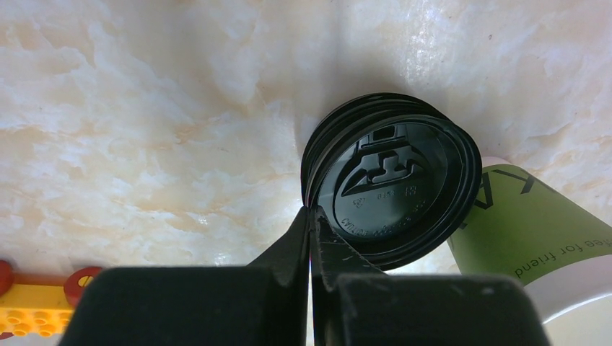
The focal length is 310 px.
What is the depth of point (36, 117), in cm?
16.8
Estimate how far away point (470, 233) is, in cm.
17.6
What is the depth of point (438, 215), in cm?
17.4
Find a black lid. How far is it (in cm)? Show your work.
Pixel: (392, 165)
Edge pixels: (326, 117), (454, 229)
Apparent size = √((454 - 326)² + (229 - 117)²) = 170 px
True size ≈ 9.5 cm
Distance from the camera = focal length · true size / apparent size = 310 · 9.5 / 170 = 17.3 cm
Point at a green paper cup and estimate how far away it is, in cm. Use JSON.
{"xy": [527, 237], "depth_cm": 14.6}
